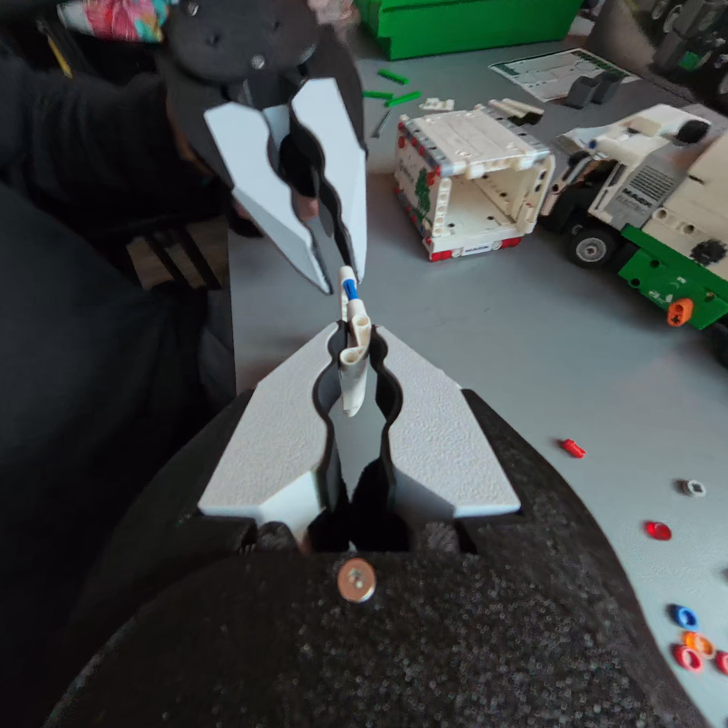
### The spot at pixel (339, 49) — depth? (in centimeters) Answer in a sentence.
The z-distance from the camera to the spot at pixel (339, 49) is 15.9cm.

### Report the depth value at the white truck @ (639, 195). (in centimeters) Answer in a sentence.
In this image, the depth of the white truck @ (639, 195) is roughly 18.6cm.

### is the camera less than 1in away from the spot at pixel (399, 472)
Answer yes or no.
no

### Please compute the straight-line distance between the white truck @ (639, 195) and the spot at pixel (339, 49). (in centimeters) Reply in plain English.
Straight-line distance, the white truck @ (639, 195) to the spot at pixel (339, 49): 18.6cm.

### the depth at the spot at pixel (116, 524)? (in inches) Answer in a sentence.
Along the camera's viewing axis, the spot at pixel (116, 524) is 7.5in out.

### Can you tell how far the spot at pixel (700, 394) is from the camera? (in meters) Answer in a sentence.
Seen from the camera, the spot at pixel (700, 394) lies at a depth of 0.185m.

